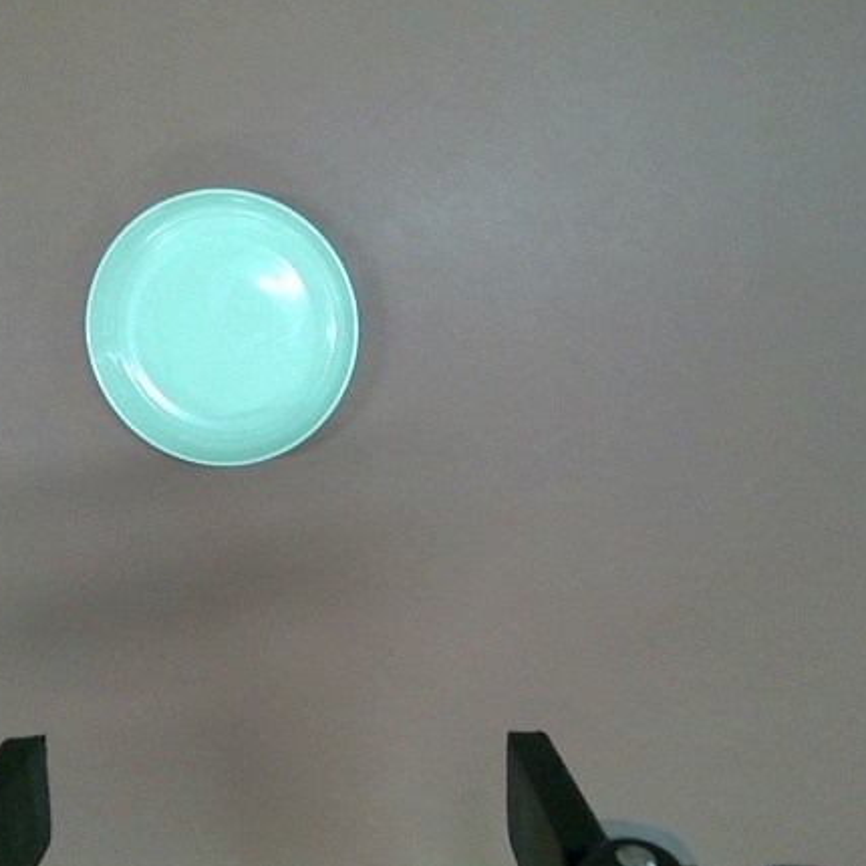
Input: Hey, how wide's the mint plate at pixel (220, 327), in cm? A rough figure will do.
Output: around 20 cm
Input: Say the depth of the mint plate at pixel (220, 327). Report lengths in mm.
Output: around 588 mm
